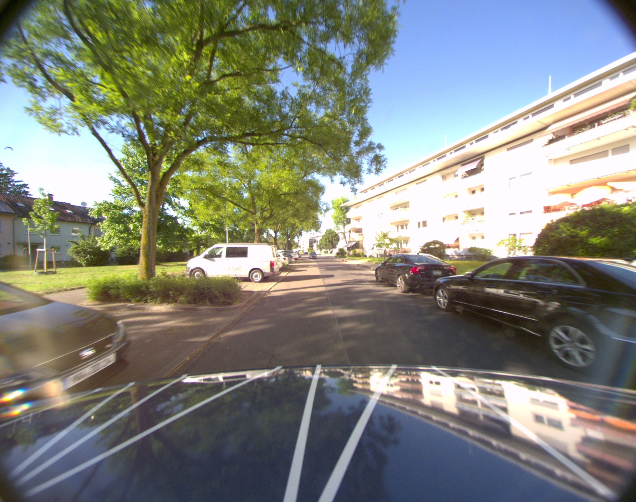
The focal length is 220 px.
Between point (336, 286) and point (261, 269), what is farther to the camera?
point (261, 269)

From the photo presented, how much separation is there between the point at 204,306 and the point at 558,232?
12302mm

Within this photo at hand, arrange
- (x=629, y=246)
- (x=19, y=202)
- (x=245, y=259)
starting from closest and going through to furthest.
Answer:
1. (x=629, y=246)
2. (x=245, y=259)
3. (x=19, y=202)

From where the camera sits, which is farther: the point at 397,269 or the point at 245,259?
the point at 245,259

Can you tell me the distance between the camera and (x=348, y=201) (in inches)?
1932

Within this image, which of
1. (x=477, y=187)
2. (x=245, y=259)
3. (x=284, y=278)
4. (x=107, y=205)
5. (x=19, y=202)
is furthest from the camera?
(x=19, y=202)

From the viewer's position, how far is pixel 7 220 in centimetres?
2569

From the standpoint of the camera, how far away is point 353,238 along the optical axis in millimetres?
48017

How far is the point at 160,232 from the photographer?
81.7 ft

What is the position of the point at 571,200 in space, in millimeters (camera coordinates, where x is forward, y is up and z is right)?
(18080, 4253, 20382)

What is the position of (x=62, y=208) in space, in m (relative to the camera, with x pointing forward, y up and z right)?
(33.07, 6.63, -38.03)

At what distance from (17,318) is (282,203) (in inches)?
568

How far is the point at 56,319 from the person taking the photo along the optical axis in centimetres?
277

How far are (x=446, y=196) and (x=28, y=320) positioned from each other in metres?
34.8

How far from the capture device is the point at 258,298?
8.04 meters

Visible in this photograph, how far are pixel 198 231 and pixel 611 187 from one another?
41619 mm

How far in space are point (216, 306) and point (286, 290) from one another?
12.2 ft

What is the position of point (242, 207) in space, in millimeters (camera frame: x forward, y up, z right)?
(16821, 3438, -5773)

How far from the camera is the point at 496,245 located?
67.7 ft

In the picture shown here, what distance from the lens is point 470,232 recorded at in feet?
86.6

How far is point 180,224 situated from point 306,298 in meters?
25.6

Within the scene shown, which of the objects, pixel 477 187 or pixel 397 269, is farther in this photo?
pixel 477 187

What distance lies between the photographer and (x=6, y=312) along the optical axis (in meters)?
2.62
